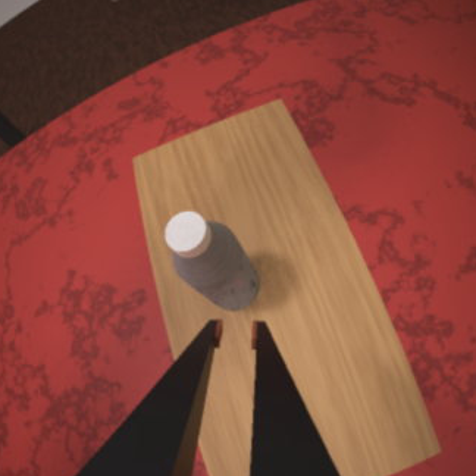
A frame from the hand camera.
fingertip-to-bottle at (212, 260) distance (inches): 5
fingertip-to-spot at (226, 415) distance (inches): 9
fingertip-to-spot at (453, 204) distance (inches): 13
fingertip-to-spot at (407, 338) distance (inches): 9
